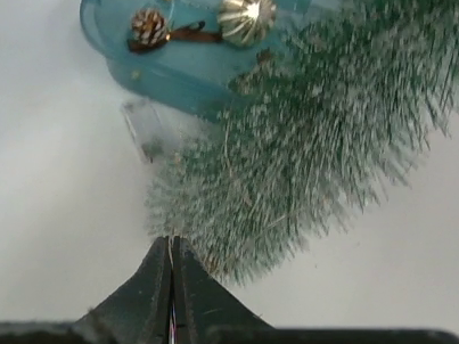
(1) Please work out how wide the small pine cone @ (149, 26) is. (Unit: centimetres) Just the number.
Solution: 4.4
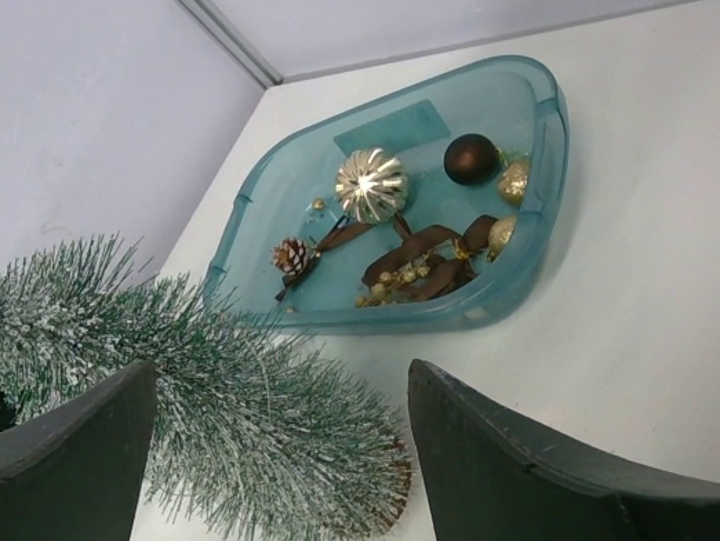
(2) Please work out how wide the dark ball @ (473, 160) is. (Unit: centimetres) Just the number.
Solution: 4.8
